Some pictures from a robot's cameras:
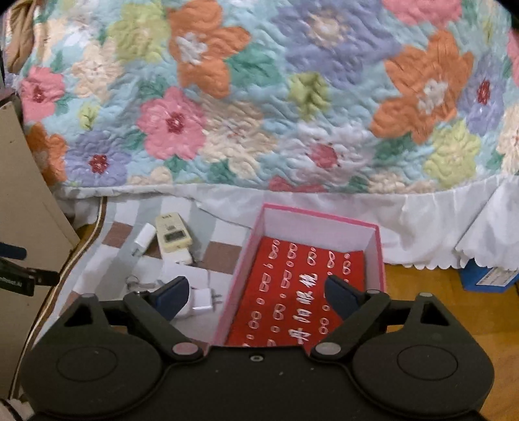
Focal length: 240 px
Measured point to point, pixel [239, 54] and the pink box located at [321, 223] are three hundred ten millimetres apart.
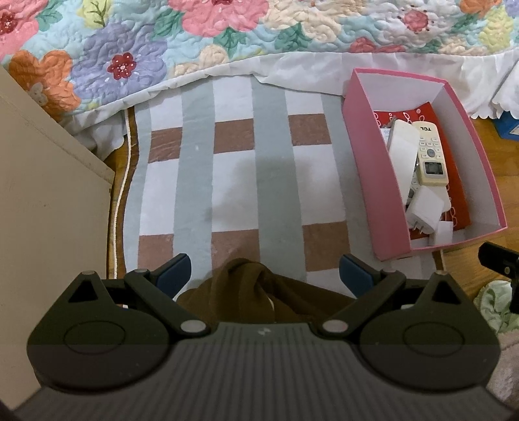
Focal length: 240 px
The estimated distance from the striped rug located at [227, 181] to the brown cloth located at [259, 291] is two hundred millimetres.
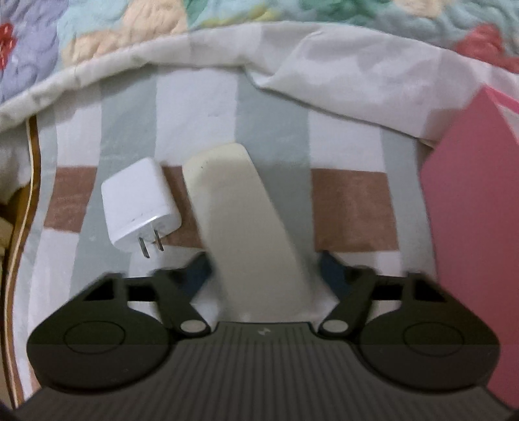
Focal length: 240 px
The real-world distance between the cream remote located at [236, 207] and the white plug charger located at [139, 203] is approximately sixty-nine millimetres.
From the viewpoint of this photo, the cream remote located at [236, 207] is one hundred fifty-nine millimetres away.
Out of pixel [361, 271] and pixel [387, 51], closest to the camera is pixel [361, 271].
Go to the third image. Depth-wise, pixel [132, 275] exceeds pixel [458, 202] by twenty-eight millimetres.
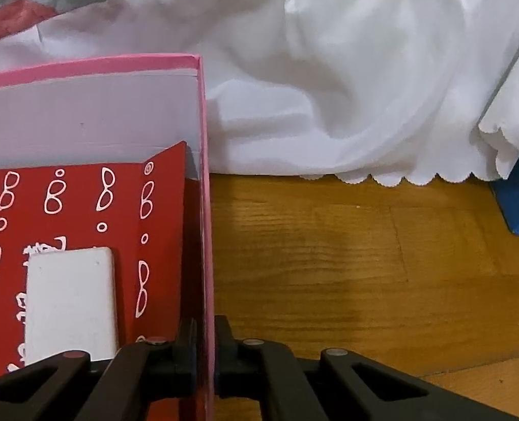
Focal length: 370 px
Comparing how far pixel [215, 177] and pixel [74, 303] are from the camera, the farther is pixel [215, 177].
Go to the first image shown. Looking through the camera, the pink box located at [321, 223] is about four hundred sixteen millimetres away.
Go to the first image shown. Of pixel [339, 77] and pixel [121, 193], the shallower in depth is pixel [339, 77].
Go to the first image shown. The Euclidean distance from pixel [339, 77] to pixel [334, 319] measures three hundred fifty-seven millimetres.
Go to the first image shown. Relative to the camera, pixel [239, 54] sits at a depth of two hundred eighty-eight millimetres.
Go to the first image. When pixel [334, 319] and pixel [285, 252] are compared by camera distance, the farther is pixel [285, 252].
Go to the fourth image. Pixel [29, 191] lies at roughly two hundred thirty-three millimetres from the camera.
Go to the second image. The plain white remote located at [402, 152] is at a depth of three hundred forty-one millimetres.
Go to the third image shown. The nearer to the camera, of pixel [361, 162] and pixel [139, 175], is pixel [139, 175].
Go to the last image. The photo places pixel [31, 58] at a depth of two hundred thirteen millimetres.
